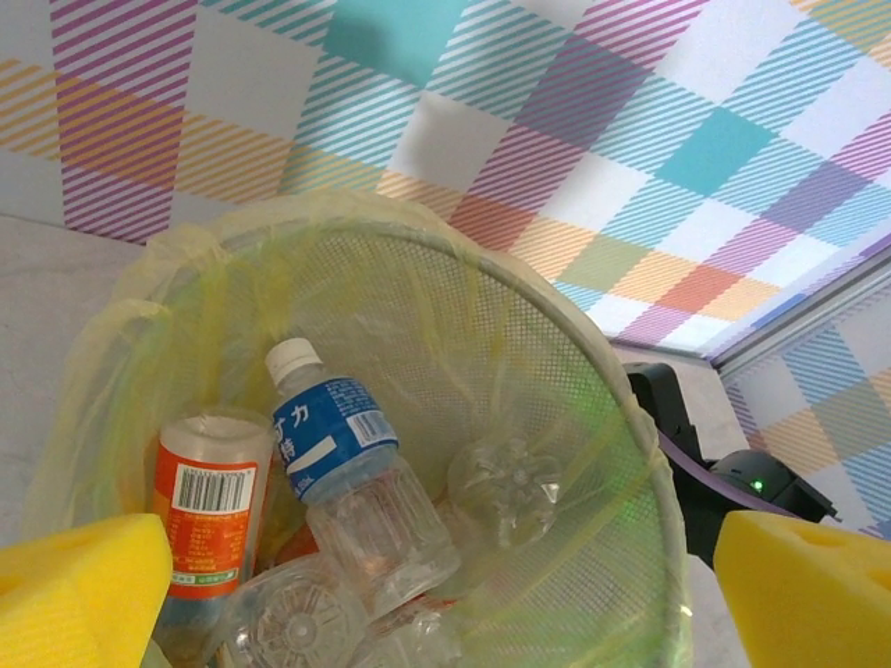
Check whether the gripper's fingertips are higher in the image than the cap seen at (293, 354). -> no
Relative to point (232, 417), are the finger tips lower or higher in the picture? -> lower
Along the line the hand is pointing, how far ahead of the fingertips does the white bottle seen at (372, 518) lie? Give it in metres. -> 0.142
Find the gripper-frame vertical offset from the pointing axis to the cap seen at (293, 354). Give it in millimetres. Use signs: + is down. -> 80
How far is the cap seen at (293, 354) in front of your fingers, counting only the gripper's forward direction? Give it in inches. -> 8.7
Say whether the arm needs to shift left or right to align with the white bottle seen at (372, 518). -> left
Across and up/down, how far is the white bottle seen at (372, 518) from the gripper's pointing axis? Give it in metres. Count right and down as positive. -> (-0.034, 0.134)
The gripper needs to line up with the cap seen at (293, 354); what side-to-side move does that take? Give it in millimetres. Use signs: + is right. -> -86
